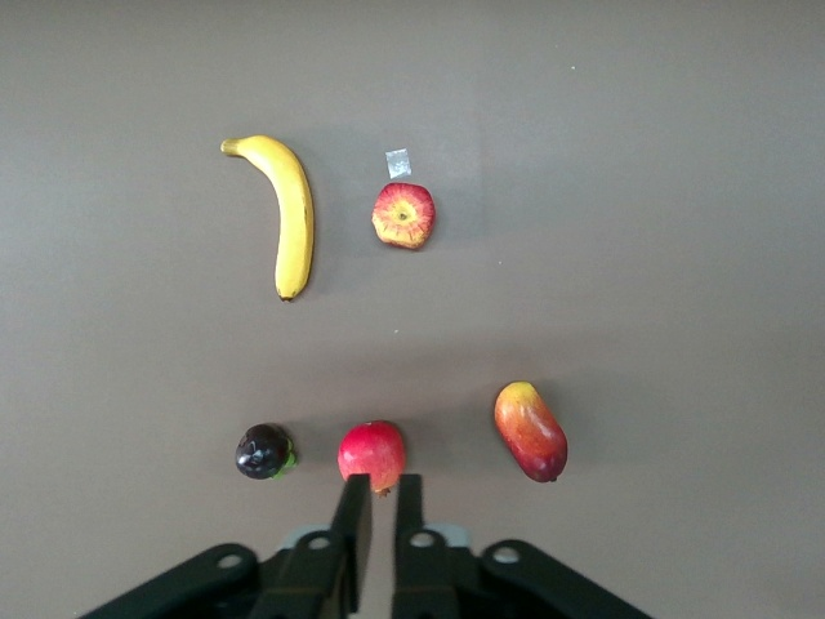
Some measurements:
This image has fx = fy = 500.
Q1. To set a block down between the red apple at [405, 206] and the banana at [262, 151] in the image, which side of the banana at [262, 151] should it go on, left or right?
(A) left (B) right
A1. (B) right

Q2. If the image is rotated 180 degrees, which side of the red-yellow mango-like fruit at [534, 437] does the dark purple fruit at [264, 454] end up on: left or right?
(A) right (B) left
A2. (A) right

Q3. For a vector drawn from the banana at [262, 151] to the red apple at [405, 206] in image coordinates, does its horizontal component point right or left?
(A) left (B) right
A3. (B) right

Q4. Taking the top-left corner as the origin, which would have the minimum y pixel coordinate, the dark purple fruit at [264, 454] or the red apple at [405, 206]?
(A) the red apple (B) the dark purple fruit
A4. (A) the red apple

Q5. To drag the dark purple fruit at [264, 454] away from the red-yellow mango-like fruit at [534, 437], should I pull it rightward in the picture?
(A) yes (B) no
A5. (B) no

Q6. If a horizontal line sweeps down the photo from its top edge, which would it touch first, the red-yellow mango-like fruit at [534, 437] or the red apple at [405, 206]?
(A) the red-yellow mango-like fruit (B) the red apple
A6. (B) the red apple

